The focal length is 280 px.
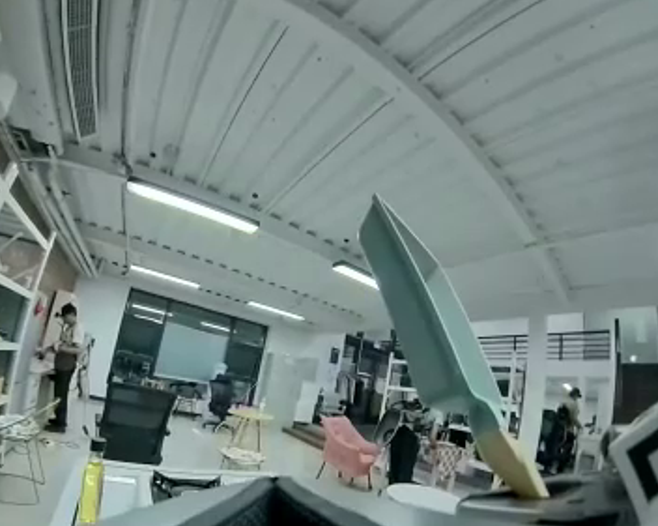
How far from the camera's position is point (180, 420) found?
4199 mm

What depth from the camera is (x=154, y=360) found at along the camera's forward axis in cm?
414.2

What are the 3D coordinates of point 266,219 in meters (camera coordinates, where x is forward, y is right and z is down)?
(3.102, -0.665, -0.483)

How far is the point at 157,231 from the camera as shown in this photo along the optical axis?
3.661 m

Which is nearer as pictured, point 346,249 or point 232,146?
point 232,146

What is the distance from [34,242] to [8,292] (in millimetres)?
493

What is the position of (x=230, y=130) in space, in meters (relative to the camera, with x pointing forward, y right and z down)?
(2.136, -0.714, -1.070)

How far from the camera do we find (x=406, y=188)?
2.547 meters

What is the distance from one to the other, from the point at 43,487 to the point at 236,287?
3.896 meters

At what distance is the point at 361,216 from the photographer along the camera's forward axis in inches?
117.89

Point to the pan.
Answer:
(429, 341)

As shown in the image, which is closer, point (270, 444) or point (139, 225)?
point (139, 225)

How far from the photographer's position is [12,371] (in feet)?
4.082

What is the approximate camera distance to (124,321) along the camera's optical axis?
413.5cm

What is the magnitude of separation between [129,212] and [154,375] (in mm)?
2842

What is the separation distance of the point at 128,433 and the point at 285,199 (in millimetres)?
2508

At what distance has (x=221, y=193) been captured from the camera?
2.870m

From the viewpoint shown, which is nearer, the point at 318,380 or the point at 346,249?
the point at 346,249
